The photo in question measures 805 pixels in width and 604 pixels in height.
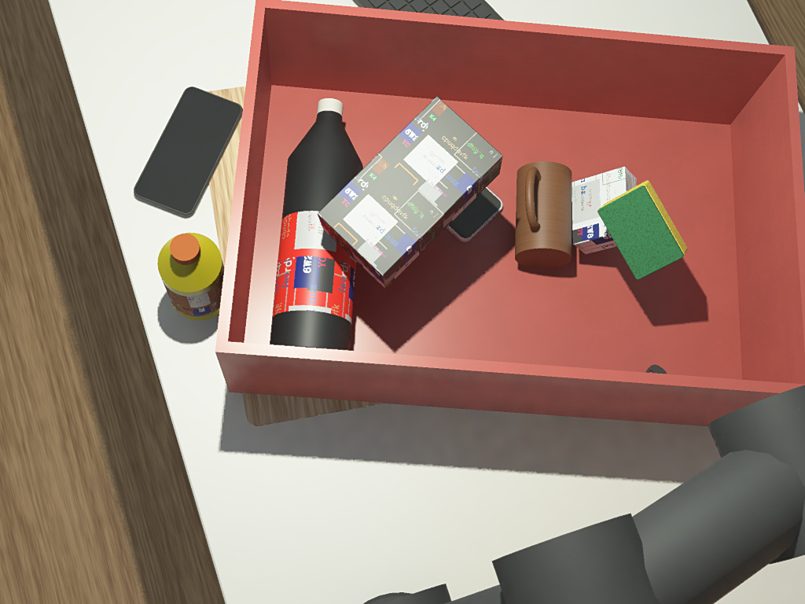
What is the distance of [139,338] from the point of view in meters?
2.165

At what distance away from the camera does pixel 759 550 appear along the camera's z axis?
2.576 feet

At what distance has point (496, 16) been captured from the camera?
1354 millimetres

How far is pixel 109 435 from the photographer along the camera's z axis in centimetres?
210.0

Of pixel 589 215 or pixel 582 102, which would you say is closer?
pixel 589 215

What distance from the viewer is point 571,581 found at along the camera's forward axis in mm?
728

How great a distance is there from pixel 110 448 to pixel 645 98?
1294mm

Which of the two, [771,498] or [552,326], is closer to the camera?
[771,498]

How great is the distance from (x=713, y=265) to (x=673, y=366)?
140 millimetres

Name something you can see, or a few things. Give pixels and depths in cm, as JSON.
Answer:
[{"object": "box", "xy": [589, 201], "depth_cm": 123.6}]

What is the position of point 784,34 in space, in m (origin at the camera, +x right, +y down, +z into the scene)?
(0.898, -0.630, 2.508)

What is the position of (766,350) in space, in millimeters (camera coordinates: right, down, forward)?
(402, 53, 1177)

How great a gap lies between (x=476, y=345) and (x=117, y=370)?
1.128 m

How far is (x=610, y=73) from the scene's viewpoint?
1.245 meters

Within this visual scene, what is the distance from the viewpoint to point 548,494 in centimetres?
118.5

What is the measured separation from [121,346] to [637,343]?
48.93 inches

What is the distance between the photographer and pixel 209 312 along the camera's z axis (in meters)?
1.197
